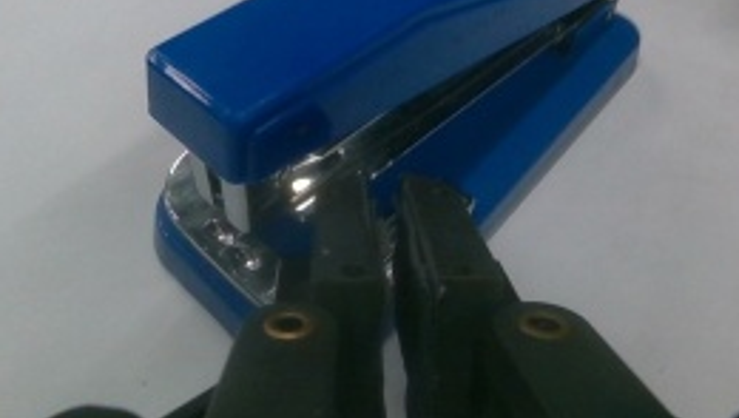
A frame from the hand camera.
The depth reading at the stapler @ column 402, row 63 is 9.9 cm.
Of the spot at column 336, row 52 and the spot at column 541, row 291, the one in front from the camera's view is the spot at column 336, row 52.
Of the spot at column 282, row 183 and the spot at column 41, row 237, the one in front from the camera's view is the spot at column 282, row 183.
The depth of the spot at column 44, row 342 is 12.1 cm.
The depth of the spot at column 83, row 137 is 15.3 cm.
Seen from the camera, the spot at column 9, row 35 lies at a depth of 17.5 cm.
